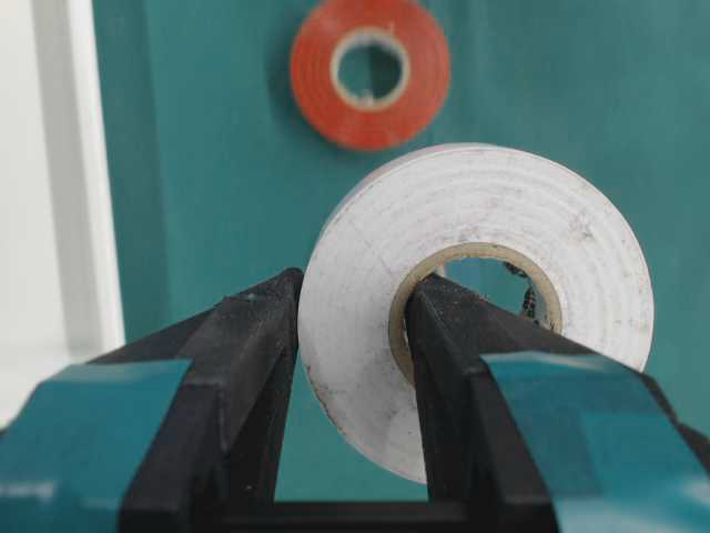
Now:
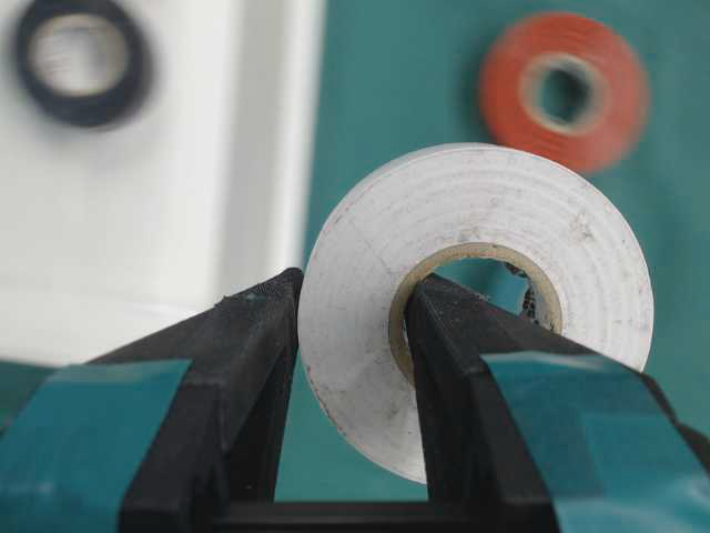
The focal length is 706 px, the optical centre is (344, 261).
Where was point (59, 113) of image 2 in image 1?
out of view
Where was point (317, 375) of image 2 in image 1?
moved
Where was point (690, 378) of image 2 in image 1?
hidden
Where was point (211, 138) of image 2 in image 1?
[30, 179]
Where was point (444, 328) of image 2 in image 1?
on the gripper
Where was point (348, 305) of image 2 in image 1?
moved
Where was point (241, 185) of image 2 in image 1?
[70, 220]
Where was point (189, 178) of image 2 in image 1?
[18, 223]
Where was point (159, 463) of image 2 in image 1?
on the gripper
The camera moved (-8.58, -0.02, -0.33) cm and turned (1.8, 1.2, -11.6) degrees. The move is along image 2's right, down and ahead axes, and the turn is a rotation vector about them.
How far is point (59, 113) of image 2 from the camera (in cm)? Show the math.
Same point in image 1: out of view, so can't triangulate
Depth ≈ 32.7 cm
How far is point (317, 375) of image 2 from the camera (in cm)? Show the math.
Same point in image 1: it moved, so can't triangulate
Depth ≈ 14.3 cm
